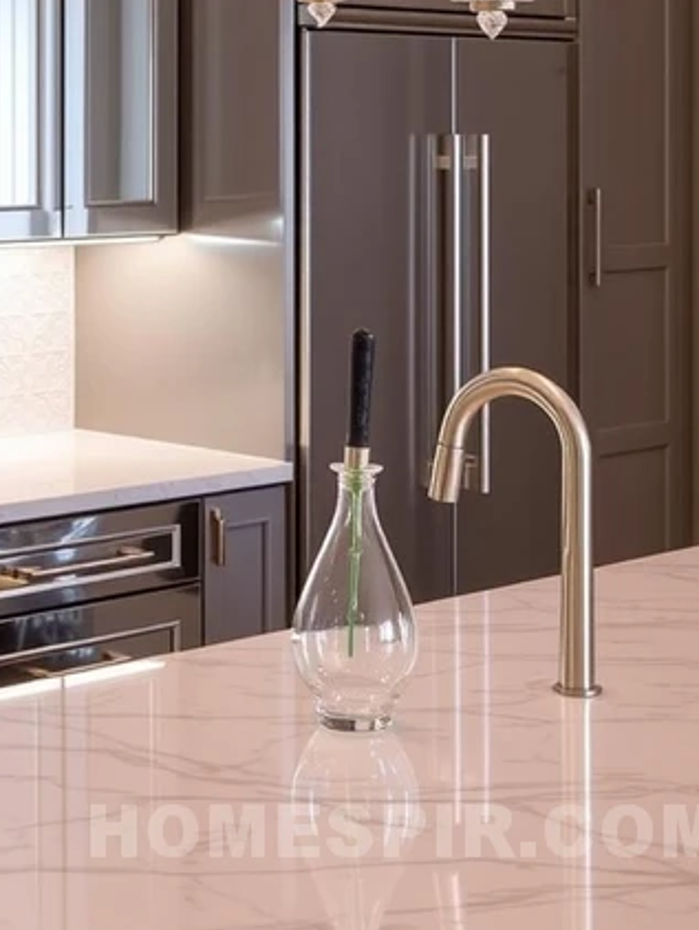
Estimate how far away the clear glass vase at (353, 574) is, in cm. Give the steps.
Endpoints: (355, 454), (353, 732)
Physical span ≈ 26.1 cm
Span in the image = √((355 − 353)² + (732 − 454)²) = 278 px
Focal length ≈ 2020 px
Distance = focal length × physical span ÷ span in the image = 2020 × 26.1 ÷ 278 = 189.6 cm
